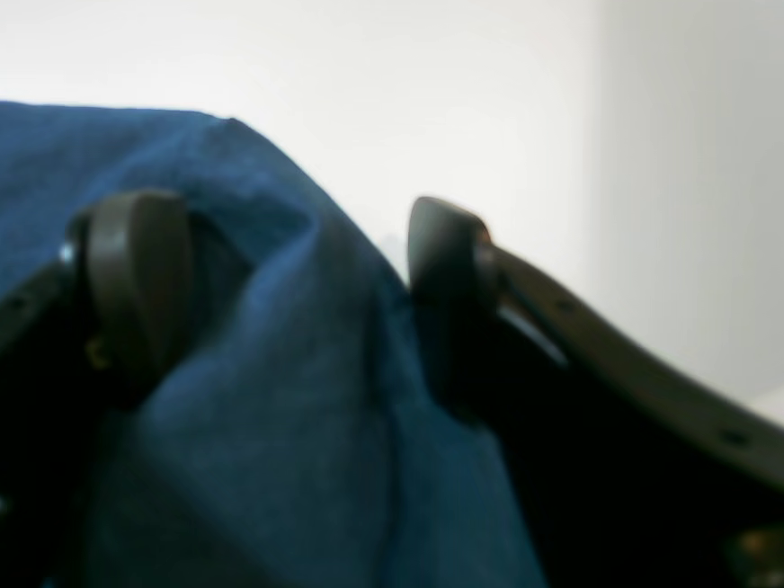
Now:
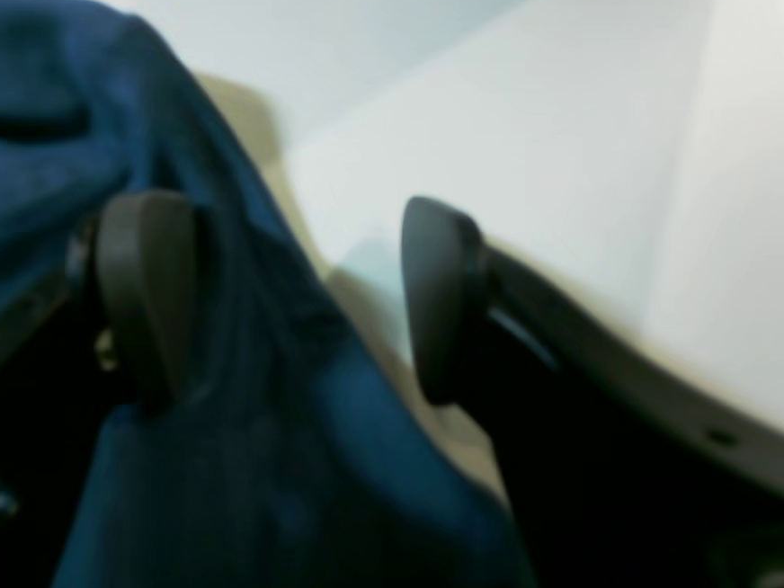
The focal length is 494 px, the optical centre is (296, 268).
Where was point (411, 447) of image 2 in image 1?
moved
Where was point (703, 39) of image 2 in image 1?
out of view
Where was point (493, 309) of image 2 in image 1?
on the gripper
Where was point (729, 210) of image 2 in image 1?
out of view
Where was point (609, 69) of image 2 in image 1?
out of view
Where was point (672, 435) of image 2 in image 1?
on the gripper
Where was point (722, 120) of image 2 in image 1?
out of view
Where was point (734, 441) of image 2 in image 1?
on the gripper
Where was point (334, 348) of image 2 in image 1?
moved
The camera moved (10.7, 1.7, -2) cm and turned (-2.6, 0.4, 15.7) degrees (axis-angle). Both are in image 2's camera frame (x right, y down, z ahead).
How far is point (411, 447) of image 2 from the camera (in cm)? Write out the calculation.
Match in image 1: it moved, so can't triangulate
Estimated depth ≈ 9.8 cm
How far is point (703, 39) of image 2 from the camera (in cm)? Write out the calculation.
Match in image 1: out of view, so can't triangulate
Estimated depth ≈ 12.9 cm
